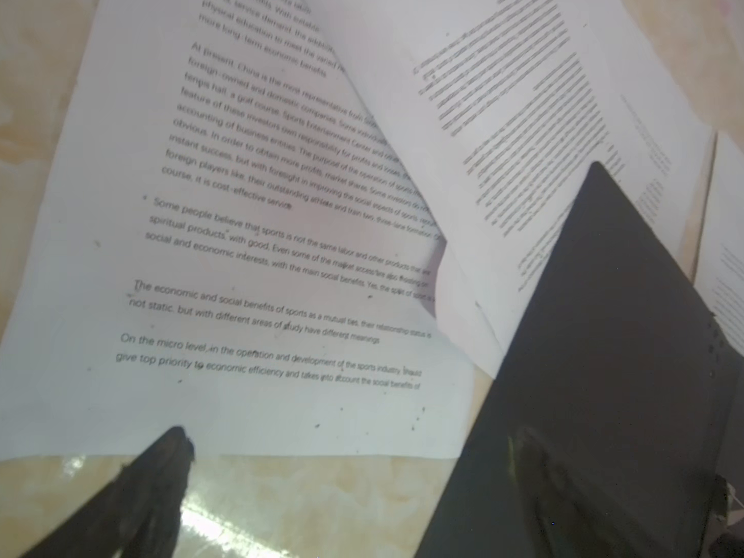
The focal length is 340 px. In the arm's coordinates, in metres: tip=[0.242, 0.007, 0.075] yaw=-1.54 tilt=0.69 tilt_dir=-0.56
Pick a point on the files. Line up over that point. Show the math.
Files: at (268, 211)
Going straight down, the gripper lands at: (283, 386)
Error right in the image: about -0.008 m
Error up in the image: about 0.072 m
Image right, in the arm's axes = (cos(yaw), sin(yaw)) = (cos(-1.54), sin(-1.54)) = (0.031, -1.000)
Image up, in the arm's axes = (-sin(yaw), cos(yaw)) = (1.000, 0.031)
Move = error right * image right + error up * image up = -0.008 * (0.031, -1.000) + 0.072 * (1.000, 0.031) = (0.072, 0.010) m
New position = tip + move = (0.242, 0.007) + (0.072, 0.010) = (0.314, 0.017) m
Length of the move = sqrt(0.072^2 + 0.010^2) = 0.073 m
Lined up before the move (within 0.02 m)? 0.073 >= 0.02, so no
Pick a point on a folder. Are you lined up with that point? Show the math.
Folder: at (612, 316)
Going straight down, the gripper lands at: (283, 386)
Error right in the image: about 0.240 m
Error up in the image: about 0.020 m
Image right, in the arm's axes = (cos(yaw), sin(yaw)) = (cos(-1.54), sin(-1.54)) = (0.031, -1.000)
Image up, in the arm's axes = (-sin(yaw), cos(yaw)) = (1.000, 0.031)
Move = error right * image right + error up * image up = 0.240 * (0.031, -1.000) + 0.020 * (1.000, 0.031) = (0.027, -0.239) m
New position = tip + move = (0.242, 0.007) + (0.027, -0.239) = (0.269, -0.232) m
Length of the move = sqrt(0.027^2 + (-0.239)^2) = 0.241 m
Lined up (within 0.02 m)? 0.241 >= 0.02, so no
